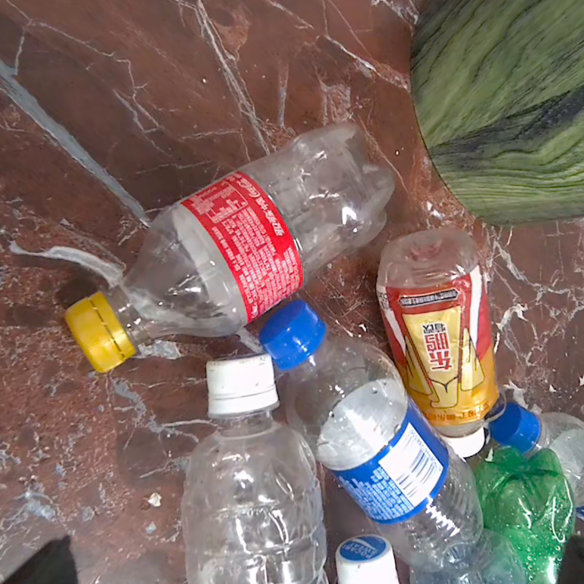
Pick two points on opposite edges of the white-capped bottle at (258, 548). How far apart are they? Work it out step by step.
Actual span ≈ 5.8 cm
Edge pixels: (186, 554), (324, 543)
Span in the image = √((324 - 186)² + (554 - 543)²) = 138 px
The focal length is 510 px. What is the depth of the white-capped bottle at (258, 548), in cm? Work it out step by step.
Distance from the camera = focal length · actual span / span in the image = 510 · 5.8 / 138 = 21.4 cm
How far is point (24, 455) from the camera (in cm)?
21.2
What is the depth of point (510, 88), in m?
0.301
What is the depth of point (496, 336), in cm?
39.4
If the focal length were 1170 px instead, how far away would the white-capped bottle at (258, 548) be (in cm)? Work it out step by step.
Distance from the camera = focal length · actual span / span in the image = 1170 · 5.8 / 138 = 49.2 cm
